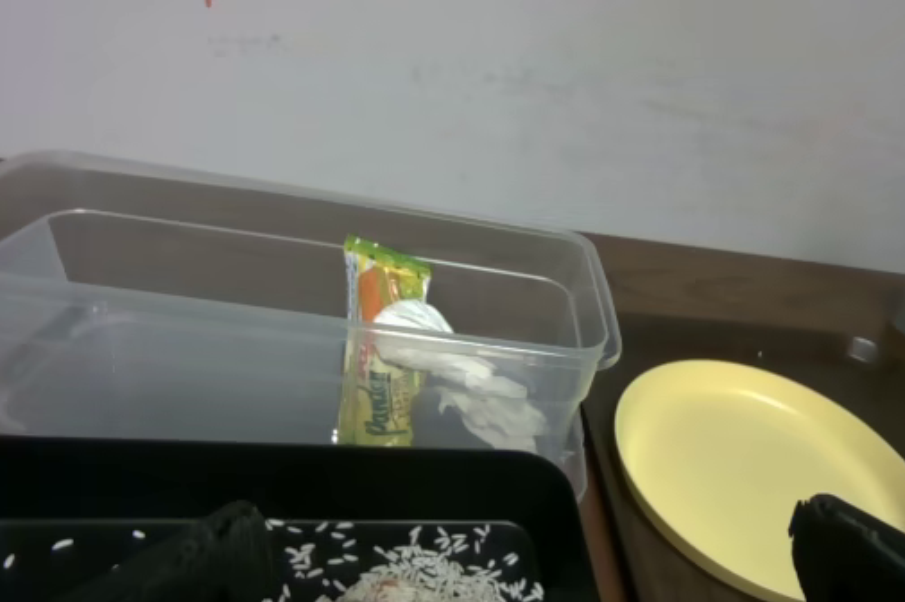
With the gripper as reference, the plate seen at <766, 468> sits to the right.
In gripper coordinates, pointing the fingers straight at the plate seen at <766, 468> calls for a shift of 5.7 in to the right and 6.4 in down.
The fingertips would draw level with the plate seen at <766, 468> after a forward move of 8.2 in.
